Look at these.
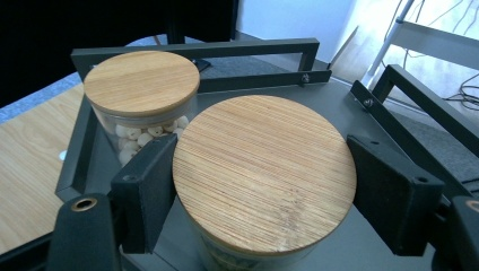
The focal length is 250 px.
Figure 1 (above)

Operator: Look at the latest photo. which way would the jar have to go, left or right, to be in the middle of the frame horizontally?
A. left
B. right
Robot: B
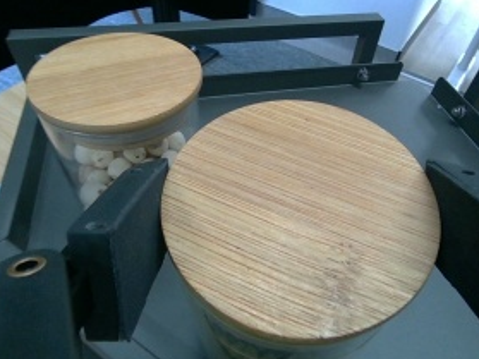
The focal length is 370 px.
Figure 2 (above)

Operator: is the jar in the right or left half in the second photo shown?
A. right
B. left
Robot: B
